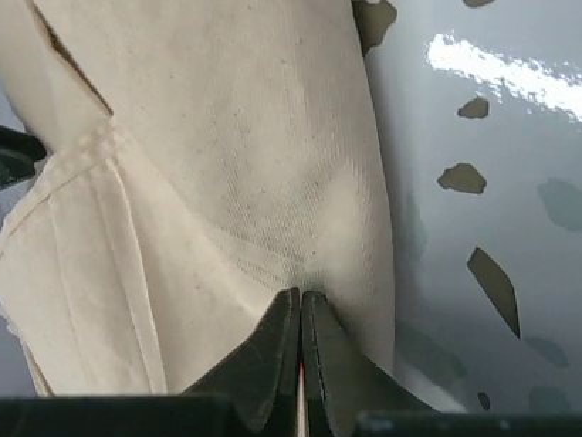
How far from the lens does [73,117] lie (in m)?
0.246

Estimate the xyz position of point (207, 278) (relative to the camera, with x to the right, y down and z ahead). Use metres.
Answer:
(-0.027, 0.020, 0.183)

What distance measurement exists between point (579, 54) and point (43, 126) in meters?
0.273

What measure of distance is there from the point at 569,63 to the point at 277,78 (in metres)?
0.051

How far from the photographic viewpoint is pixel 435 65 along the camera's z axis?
9.6cm

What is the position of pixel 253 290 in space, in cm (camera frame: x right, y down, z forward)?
(-1.1, 2.1, 16.1)

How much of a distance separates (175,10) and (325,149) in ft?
0.126

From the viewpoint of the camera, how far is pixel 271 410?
0.072 m

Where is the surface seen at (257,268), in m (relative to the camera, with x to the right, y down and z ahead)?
(-0.009, 0.013, 0.144)

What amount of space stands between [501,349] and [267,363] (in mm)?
48

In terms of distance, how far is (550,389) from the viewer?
0.336 ft

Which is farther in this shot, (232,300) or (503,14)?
(232,300)

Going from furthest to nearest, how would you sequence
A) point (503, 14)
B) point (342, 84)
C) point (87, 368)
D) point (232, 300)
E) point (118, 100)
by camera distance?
point (87, 368) > point (232, 300) > point (118, 100) > point (342, 84) > point (503, 14)

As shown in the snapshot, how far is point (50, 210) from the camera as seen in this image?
216mm

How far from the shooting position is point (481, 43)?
0.087 m

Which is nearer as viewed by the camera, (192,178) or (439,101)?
(439,101)

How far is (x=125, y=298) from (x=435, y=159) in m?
0.136

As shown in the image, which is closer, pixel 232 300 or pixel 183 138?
pixel 183 138

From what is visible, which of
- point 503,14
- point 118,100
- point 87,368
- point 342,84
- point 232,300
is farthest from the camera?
point 87,368

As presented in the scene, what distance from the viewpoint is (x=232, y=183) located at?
0.412 feet

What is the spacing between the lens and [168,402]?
34 millimetres

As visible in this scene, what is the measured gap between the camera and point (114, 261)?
20.3 cm

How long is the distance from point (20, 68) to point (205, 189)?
0.636 ft
